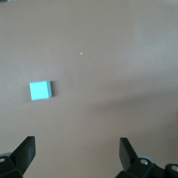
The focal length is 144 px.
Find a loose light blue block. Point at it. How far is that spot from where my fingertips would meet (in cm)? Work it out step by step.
Where the fingertips would meet: at (77, 144), depth ≈ 16.4 cm
Loose light blue block: at (40, 90), depth ≈ 49.1 cm
Forward = object depth − fingertip depth = 49.1 − 16.4 = 32.7 cm
Right of the fingertips ≈ -14.9 cm
Down from the fingertips ≈ -6.3 cm
Total distance = √(forward² + right² + down²) = √(32.7² + (-14.9)² + (-6.3)²) = 36.5 cm
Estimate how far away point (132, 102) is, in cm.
57.1
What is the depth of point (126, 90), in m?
0.568
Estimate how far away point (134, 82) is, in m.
0.567
